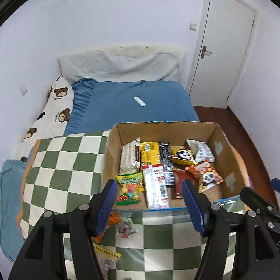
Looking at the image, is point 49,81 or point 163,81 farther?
point 163,81

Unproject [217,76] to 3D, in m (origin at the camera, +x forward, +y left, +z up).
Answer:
(1.540, -1.115, 0.951)

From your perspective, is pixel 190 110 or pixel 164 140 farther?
pixel 190 110

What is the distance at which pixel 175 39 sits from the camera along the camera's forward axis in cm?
118.2

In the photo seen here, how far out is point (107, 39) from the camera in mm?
1150

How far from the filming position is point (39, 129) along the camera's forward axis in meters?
0.896

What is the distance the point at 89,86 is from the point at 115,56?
45.3 cm

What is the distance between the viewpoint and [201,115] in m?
1.833

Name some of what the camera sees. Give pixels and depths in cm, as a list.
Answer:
- candy bag (128, 189): 33.4 cm
- checkered blanket (61, 163): 41.1 cm
- white door (223, 53): 124.7 cm
- cardboard box (223, 137): 35.3 cm
- blue bed (131, 103): 121.9 cm

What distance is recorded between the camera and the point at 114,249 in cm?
26.2

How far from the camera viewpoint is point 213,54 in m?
1.282

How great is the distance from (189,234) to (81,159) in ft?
1.337

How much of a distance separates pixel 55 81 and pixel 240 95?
2.564 m

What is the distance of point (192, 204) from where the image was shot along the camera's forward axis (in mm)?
85

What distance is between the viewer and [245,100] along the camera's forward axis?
1.505m

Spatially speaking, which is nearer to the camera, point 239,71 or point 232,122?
point 239,71

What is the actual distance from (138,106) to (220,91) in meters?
1.485

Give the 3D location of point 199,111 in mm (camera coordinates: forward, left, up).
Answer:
(1885, -905, 444)
